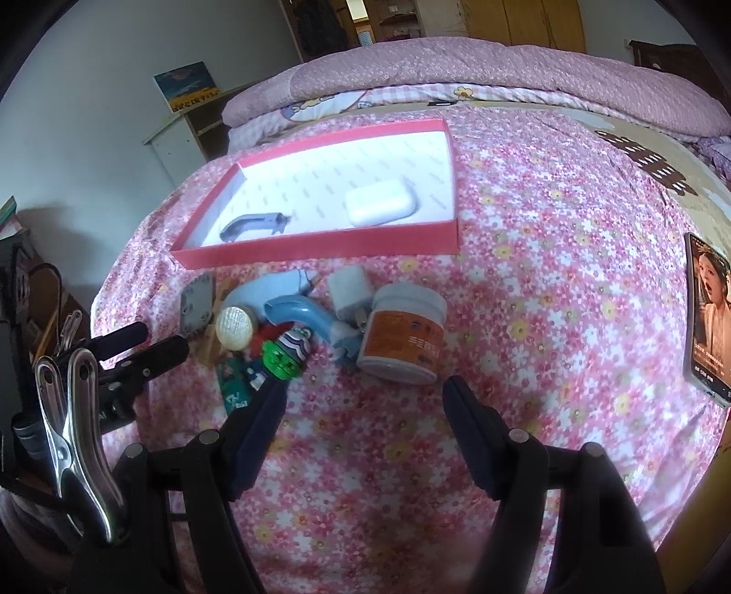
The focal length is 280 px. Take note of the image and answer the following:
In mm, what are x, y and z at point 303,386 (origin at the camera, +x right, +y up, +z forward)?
(-38, -49, 167)

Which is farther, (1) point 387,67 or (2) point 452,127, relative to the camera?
(1) point 387,67

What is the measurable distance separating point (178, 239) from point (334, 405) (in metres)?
0.249

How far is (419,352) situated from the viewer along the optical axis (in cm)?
12.4

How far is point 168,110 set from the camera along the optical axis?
107.9 cm

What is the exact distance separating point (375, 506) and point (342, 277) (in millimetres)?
133

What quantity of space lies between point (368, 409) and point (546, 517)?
0.388 feet

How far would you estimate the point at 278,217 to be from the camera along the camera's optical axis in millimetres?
244

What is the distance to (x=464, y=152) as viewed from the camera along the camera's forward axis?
0.248 m

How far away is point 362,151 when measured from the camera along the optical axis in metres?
0.292

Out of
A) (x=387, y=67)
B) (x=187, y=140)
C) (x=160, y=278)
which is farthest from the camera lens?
(x=187, y=140)

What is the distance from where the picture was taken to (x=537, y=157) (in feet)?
0.739

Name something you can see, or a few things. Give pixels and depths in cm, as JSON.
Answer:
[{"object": "jar", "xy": [402, 341], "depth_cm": 12.5}]

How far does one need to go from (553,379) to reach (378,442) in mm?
101

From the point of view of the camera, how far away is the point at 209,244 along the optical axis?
279mm

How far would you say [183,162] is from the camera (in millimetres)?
1144

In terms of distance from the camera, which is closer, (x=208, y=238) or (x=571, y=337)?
(x=571, y=337)

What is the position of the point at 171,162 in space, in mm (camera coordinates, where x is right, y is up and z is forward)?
(-1087, 816, 1146)
